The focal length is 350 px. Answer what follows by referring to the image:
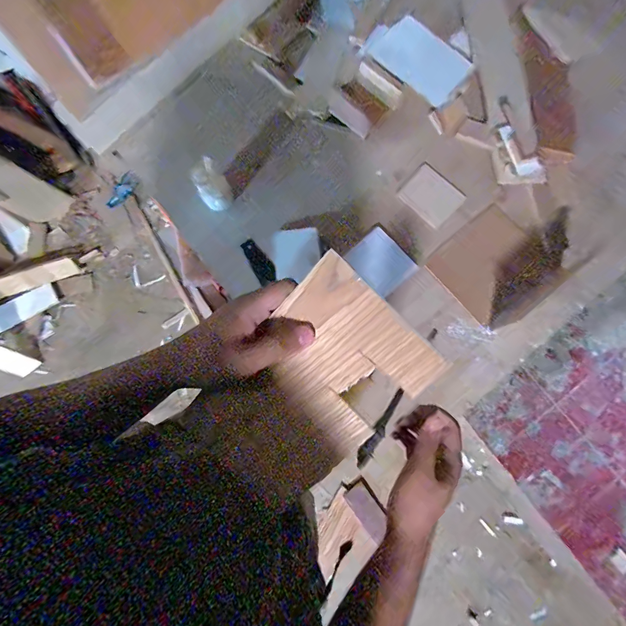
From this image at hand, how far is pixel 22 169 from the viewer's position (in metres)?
1.460

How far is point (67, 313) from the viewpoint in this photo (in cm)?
153.3

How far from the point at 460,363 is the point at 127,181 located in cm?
158.5

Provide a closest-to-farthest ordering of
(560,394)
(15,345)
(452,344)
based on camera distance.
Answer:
(452,344) < (560,394) < (15,345)

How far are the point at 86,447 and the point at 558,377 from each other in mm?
1474

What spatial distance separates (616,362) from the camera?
50.04 inches

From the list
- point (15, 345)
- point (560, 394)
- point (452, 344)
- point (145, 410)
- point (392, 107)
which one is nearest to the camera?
point (145, 410)

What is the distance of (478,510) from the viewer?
1.325 meters

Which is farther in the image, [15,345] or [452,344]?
[15,345]

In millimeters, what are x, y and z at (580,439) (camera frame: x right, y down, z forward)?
(955, 452, 1235)

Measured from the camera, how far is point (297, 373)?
0.294 m

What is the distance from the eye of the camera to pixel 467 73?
856 millimetres

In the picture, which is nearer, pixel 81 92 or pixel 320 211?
pixel 320 211

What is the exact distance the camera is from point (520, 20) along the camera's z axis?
0.840 meters

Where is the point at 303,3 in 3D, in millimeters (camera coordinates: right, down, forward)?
(-21, -736, 823)

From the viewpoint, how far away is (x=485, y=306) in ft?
2.548

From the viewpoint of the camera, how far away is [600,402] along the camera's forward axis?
49.14 inches

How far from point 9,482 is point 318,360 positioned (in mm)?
265

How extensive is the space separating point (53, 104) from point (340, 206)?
1.279 m

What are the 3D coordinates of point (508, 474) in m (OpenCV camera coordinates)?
(0.703, 0.582, 1.246)

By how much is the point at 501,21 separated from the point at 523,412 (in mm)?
1179

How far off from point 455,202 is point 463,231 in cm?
6.9
